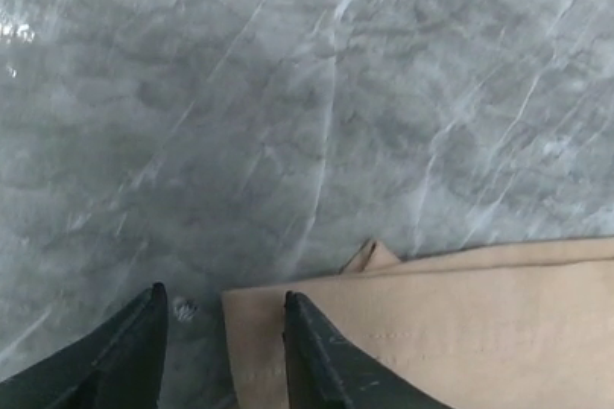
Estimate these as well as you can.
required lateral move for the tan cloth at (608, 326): right
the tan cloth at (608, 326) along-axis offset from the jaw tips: 21 mm
